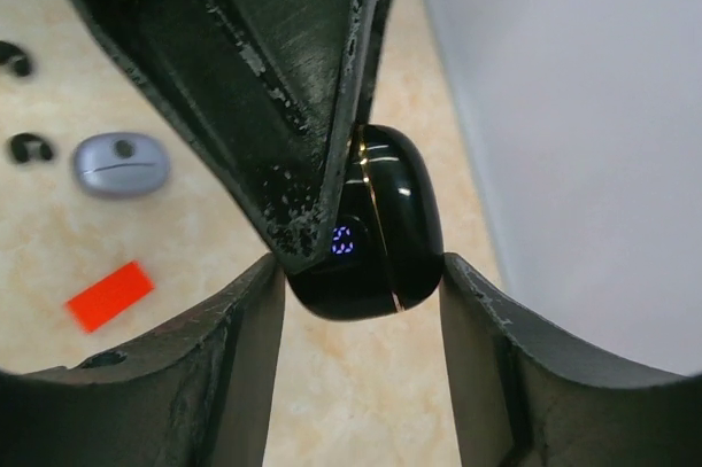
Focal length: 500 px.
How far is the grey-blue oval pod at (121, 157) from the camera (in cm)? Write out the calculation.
True size ~ 4.7 cm
Endpoints: (121, 132), (121, 197)
Apparent size = 197 - 132 = 65 px
Distance from the camera = focal length * true size / apparent size = 500 * 4.7 / 65 = 36.2 cm
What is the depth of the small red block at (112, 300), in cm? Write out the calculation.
True size ~ 2.5 cm
Endpoints: (100, 282), (121, 312)
Apparent size = sqrt((121 - 100)**2 + (312 - 282)**2) = 37 px
Distance from the camera = focal length * true size / apparent size = 500 * 2.5 / 37 = 33.8 cm
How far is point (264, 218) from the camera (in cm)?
11.8
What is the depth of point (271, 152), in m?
0.113
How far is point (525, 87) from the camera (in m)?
0.574
